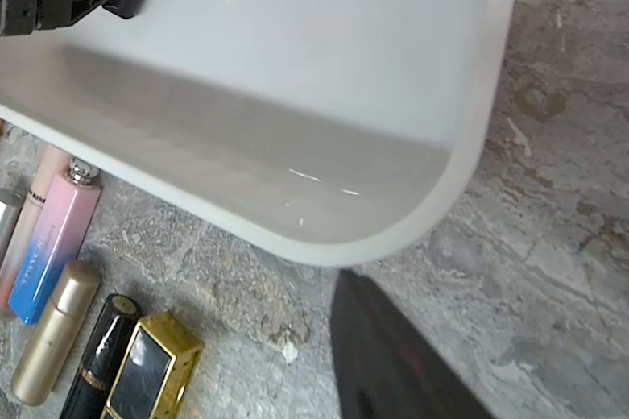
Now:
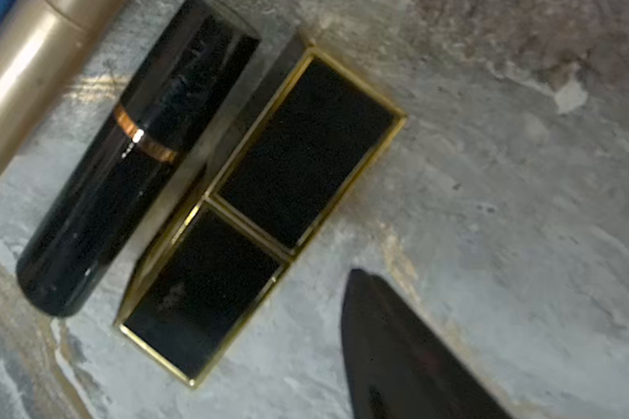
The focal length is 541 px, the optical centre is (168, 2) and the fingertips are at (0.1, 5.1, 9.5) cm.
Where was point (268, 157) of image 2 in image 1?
[128, 383]
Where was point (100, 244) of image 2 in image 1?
out of view
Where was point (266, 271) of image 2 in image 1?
out of view
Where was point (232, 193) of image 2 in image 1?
[116, 406]
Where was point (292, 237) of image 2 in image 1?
out of view
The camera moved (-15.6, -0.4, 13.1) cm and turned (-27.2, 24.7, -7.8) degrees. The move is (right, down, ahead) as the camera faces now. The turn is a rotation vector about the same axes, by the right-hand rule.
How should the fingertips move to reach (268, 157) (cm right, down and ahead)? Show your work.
In image 1: (128, 383)
Lens distortion: small
With the camera's turn undone = (128, 383) rotated by (27.2, -24.7, 7.8) degrees = (-135, 78)
Shift in x = -135 - 268 = -403 px
Pixels from centre = -135 - 168 = -303 px
Depth = (focal length * move right - pixels from centre * move ahead) / shift = (541 * (-15.6) - (-303) * 13.1) / (-403) = (-8439.6 - (-3969.3)) / (-403) = -4470.3 / (-403) = 11.1 cm
Right of the camera ≈ 2.1 cm
Down from the camera ≈ 3.0 cm
From the fingertips = (right, down, depth) - fingertips = (2.1, 3.0, 11.1) - (0.1, 5.1, 9.5) = (2.0, -2.1, 1.6) cm
Is that point where the fingertips would close? no
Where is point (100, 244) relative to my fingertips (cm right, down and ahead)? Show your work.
In image 1: out of view, so can't triangulate
Depth by eye ≈ 12.6 cm
Right of the camera ≈ -1.6 cm
Down from the camera ≈ 5.3 cm
From the fingertips = (right, down, depth) - fingertips = (-1.6, 5.3, 12.6) - (0.1, 5.1, 9.5) = (-1.7, 0.2, 3.1) cm
Is that point where the fingertips would close? no
